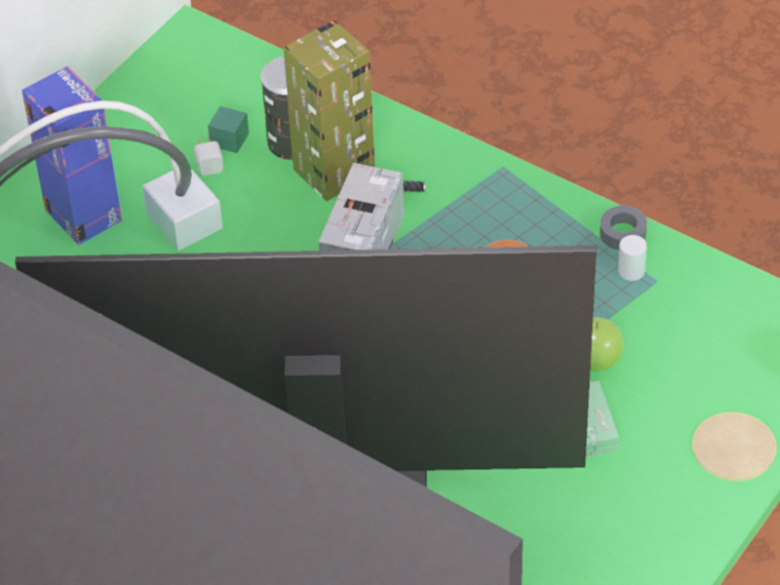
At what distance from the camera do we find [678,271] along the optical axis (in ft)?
9.590

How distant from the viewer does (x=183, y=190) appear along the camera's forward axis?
9.607 ft

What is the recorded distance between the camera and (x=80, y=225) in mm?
2956

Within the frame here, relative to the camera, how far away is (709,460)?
2.735 m

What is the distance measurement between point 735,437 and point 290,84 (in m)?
0.666

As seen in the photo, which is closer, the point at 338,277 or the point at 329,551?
the point at 329,551

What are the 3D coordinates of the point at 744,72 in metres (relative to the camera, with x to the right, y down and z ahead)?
(0.636, -0.395, 4.470)

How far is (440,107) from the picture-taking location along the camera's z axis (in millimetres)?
4434

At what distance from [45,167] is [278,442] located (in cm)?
94.7

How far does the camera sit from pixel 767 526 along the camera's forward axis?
3.819 meters

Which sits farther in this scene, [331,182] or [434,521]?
[331,182]

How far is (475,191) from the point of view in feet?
9.890

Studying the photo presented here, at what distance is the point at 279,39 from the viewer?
4.562 meters

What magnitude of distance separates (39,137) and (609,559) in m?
0.827

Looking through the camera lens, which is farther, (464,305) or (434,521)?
(464,305)

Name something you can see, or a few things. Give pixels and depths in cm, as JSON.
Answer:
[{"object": "charger", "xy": [208, 157], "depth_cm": 302.4}]

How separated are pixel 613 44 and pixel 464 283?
219.0cm

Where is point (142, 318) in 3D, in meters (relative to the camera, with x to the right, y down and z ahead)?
(-0.243, 0.025, 2.448)
